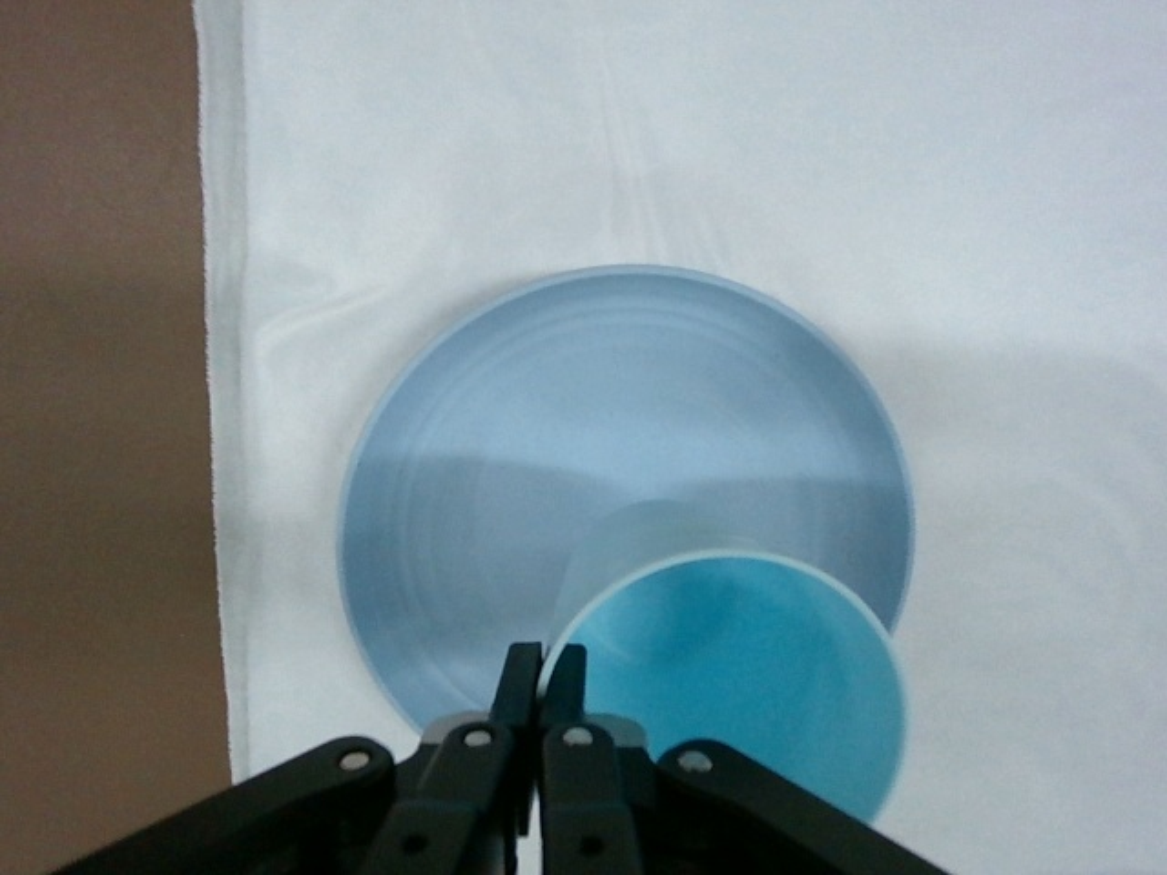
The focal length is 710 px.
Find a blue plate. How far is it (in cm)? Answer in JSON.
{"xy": [602, 391], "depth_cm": 24.7}
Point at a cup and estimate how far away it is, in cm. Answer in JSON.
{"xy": [722, 638], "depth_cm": 22.3}
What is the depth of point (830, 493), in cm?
25.7
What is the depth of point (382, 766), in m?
0.110
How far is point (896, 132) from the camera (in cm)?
23.7
